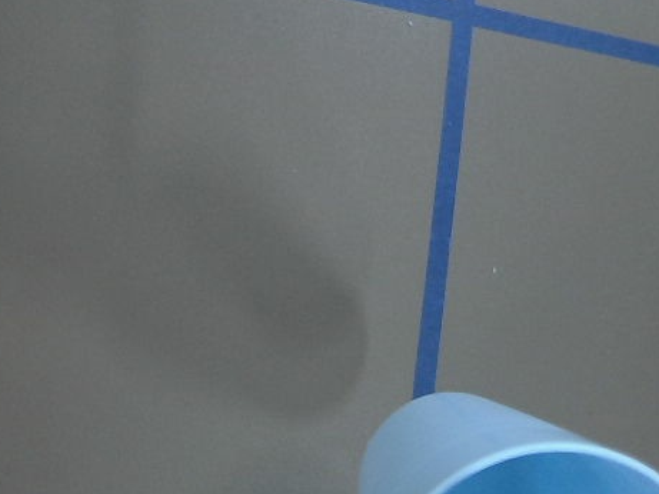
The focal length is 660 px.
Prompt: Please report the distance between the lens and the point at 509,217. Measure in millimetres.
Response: Seen from the camera, the point at 509,217 lies at a depth of 300 millimetres.

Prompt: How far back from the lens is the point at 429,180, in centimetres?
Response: The distance from the camera to the point at 429,180 is 28.9 centimetres.

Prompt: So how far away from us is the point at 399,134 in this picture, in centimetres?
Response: From the viewpoint of this photo, the point at 399,134 is 28.5 centimetres away.

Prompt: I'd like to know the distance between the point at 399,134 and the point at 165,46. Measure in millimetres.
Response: The direct distance between the point at 399,134 and the point at 165,46 works out to 103 millimetres.

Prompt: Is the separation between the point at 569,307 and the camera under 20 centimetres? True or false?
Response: false

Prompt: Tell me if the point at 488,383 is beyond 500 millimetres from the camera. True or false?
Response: false

